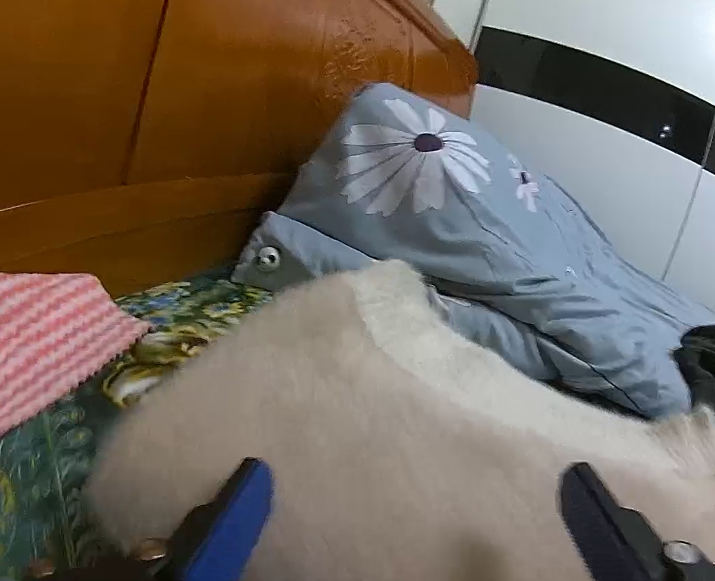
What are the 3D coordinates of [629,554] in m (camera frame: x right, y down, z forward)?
(0.052, 0.050, 0.057)

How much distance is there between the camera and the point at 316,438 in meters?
0.133

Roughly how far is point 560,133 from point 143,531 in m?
1.795

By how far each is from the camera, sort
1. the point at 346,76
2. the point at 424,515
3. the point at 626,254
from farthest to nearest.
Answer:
the point at 626,254, the point at 346,76, the point at 424,515

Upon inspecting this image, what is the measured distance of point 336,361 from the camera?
0.587 ft

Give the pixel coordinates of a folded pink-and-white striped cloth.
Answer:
(20, 352)

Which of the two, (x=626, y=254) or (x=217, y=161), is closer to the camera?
(x=217, y=161)

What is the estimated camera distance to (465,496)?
12.2 centimetres

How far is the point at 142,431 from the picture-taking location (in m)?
0.111

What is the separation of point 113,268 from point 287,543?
40.1 cm

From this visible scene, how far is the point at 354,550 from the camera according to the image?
0.099m

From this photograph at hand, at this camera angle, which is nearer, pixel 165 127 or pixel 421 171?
pixel 165 127

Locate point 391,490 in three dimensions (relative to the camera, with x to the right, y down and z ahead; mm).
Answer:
(10, 61, 119)

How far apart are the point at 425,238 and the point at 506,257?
0.096 meters

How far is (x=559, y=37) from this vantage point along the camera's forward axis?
1399 millimetres

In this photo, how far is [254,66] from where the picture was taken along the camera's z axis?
46.5 cm

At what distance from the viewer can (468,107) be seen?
134.9cm

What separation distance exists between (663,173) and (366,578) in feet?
5.972
